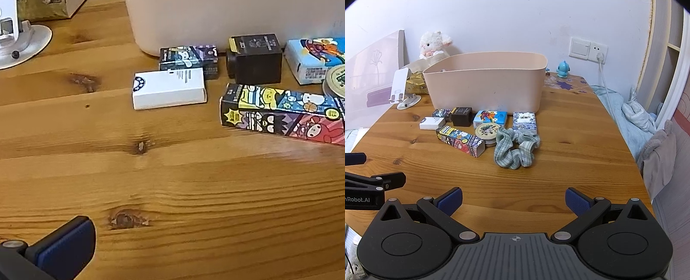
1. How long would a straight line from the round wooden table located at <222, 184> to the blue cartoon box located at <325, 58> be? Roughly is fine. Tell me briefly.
Straight line: 6 in.
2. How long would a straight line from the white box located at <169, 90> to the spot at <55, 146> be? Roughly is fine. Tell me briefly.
Straight line: 4 in.
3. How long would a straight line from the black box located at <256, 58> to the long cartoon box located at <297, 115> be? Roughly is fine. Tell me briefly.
Straight line: 3 in.
